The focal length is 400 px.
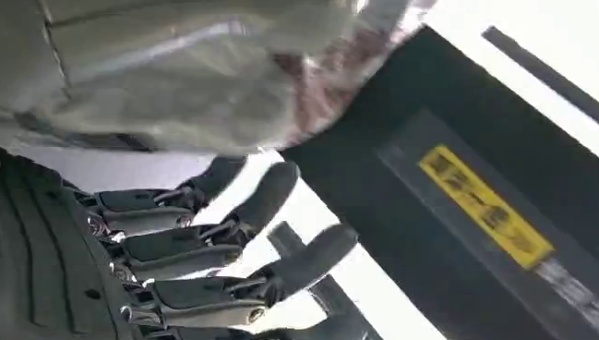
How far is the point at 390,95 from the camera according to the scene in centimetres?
29.6

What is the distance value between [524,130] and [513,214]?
0.06 m

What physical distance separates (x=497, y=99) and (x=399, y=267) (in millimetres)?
130

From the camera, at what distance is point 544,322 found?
25.3 cm

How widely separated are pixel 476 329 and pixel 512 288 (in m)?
0.03

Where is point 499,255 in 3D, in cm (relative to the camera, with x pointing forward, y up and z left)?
(26.6, -5.5, -12.8)

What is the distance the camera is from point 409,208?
0.28 metres

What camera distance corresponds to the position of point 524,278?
0.851 ft

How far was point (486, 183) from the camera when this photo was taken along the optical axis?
0.894 ft

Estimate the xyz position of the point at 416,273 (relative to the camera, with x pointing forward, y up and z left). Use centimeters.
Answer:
(27.5, -7.0, -7.8)

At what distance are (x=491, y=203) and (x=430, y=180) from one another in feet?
0.13

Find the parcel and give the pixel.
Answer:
(197, 66)

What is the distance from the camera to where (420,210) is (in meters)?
0.28

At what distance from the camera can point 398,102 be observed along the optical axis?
0.965ft

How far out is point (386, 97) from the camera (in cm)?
29.7
